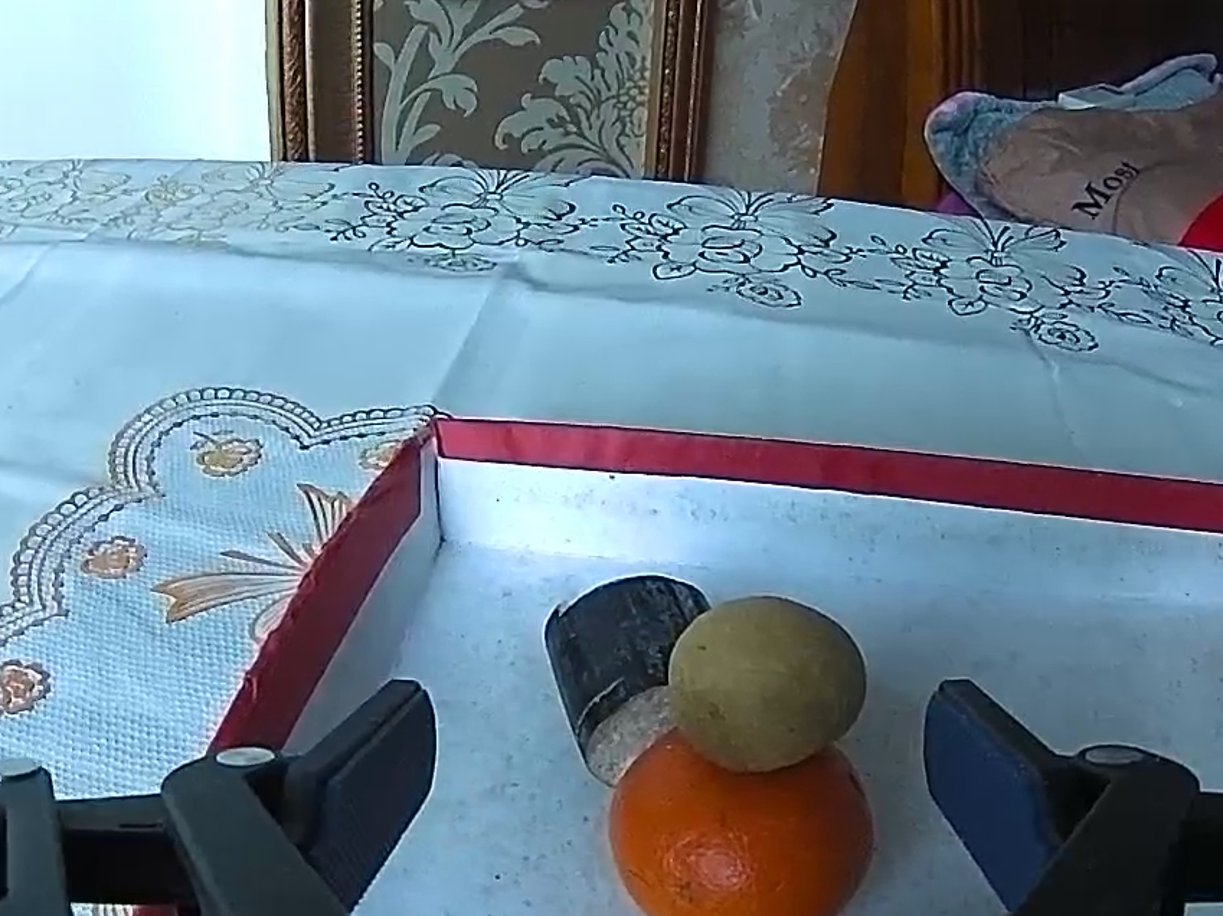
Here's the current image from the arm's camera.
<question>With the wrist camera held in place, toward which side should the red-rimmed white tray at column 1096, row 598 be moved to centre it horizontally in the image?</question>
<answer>left</answer>
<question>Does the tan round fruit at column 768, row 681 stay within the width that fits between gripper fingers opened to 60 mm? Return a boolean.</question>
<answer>true</answer>
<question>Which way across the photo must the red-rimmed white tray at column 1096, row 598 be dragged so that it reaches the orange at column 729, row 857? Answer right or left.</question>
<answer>left</answer>
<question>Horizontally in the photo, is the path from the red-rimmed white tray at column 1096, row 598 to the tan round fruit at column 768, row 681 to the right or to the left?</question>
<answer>left</answer>
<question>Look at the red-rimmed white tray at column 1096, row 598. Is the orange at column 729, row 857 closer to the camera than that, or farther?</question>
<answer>closer</answer>
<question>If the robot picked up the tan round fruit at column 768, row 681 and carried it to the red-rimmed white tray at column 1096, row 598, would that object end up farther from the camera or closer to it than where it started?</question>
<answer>farther</answer>
